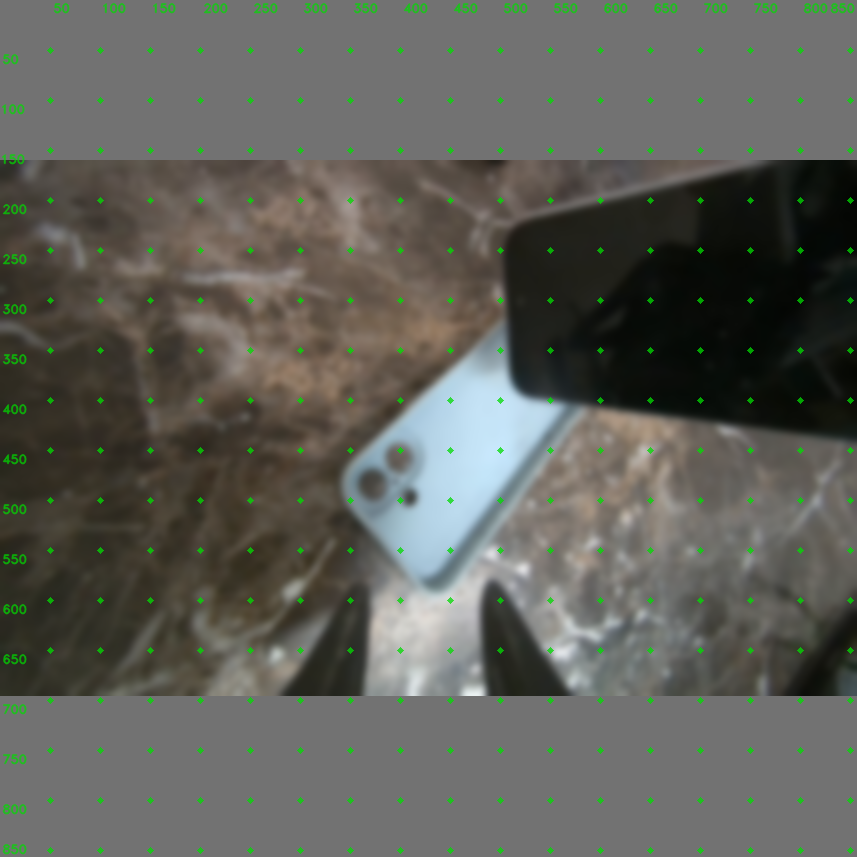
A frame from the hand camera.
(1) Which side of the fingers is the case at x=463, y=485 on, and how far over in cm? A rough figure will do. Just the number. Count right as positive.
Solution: 2
